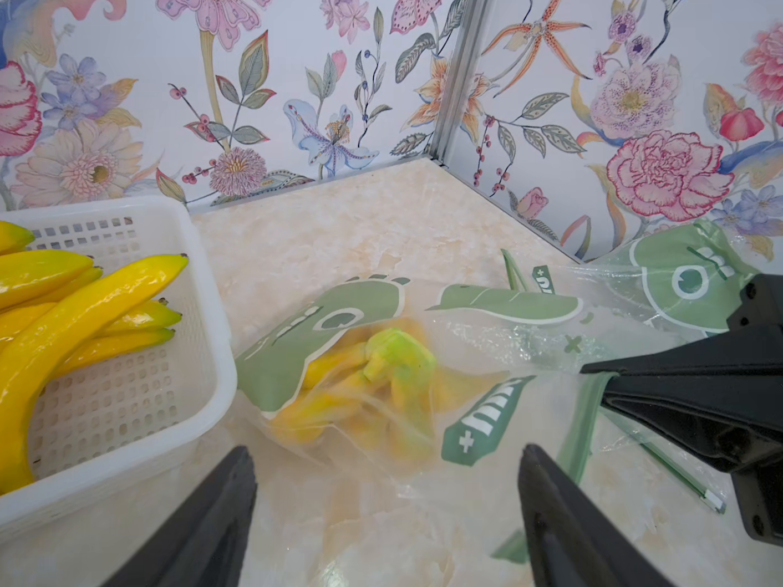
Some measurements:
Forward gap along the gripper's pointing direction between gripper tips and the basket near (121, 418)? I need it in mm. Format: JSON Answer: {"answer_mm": 168}
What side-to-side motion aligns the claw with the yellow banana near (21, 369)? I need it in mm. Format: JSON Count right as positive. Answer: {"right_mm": -248}
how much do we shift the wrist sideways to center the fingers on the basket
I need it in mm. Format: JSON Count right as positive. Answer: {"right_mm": -233}
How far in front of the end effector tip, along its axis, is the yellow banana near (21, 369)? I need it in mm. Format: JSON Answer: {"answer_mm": 130}
